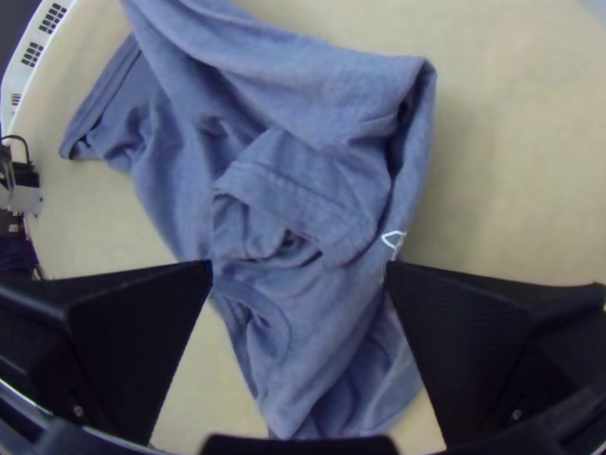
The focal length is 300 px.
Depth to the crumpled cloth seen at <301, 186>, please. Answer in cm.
14.3
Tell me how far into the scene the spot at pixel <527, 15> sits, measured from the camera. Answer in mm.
153
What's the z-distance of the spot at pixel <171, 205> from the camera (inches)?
9.2
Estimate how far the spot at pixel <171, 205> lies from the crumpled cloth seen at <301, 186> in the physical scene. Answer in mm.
143
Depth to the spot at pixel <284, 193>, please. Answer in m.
0.143
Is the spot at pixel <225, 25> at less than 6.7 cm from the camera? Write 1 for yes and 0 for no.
0
